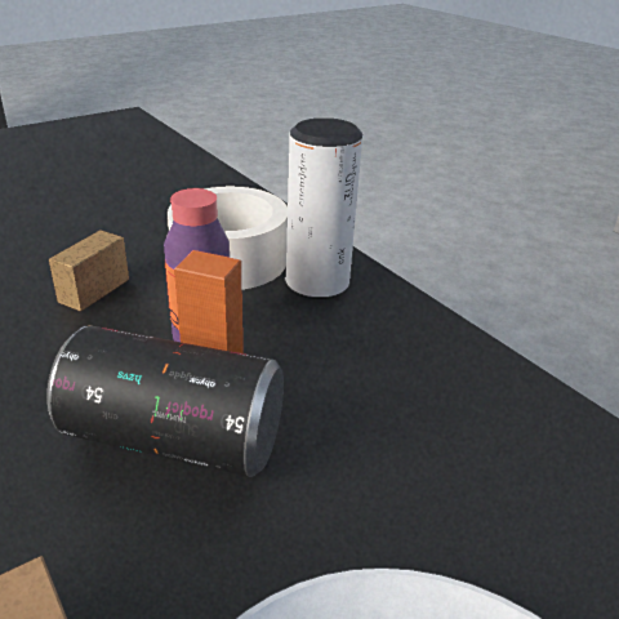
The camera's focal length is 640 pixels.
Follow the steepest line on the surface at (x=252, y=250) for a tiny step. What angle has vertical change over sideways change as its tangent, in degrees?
90°
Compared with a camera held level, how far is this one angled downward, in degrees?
34°
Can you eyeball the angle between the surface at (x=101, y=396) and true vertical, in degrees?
34°
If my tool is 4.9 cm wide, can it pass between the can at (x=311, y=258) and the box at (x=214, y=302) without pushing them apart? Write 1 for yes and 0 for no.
1
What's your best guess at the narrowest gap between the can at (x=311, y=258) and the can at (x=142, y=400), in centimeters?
13.9 cm
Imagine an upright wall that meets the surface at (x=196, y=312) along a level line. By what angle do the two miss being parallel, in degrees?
0°
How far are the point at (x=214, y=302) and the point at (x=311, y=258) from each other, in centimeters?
13.3 cm
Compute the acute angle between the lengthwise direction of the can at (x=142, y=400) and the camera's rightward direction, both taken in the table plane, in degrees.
13°
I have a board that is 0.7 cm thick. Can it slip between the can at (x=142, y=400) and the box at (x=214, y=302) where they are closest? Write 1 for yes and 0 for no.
1
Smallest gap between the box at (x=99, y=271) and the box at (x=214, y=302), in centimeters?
11.6 cm
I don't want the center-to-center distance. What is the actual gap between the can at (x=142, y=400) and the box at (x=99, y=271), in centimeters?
9.8 cm
